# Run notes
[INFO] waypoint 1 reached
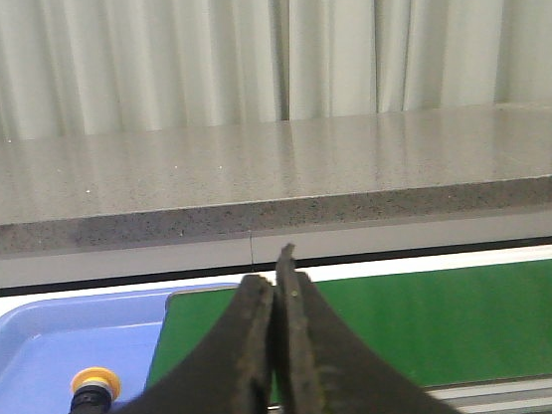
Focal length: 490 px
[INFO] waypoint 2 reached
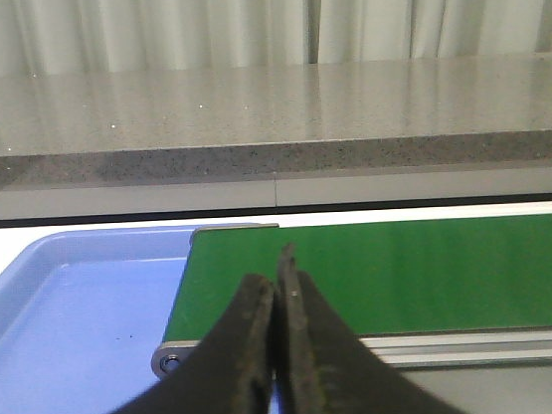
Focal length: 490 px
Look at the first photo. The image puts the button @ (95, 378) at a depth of forty centimetres.
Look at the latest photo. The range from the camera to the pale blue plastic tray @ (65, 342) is forty-one centimetres.
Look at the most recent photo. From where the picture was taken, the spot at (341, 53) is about one hundred six centimetres away.
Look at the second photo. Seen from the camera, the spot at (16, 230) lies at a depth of sixty centimetres.
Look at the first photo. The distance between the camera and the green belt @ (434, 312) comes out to thirty-eight centimetres.
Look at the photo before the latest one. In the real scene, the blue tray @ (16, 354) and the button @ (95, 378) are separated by fourteen centimetres, point to point.
